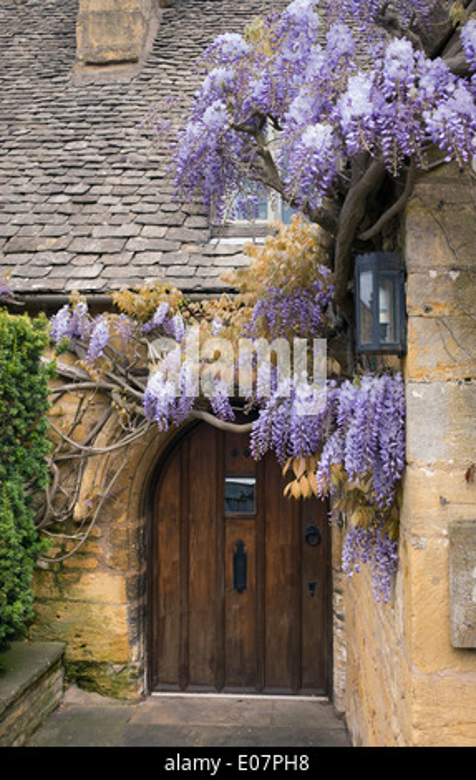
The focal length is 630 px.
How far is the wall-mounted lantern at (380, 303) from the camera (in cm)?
219.5
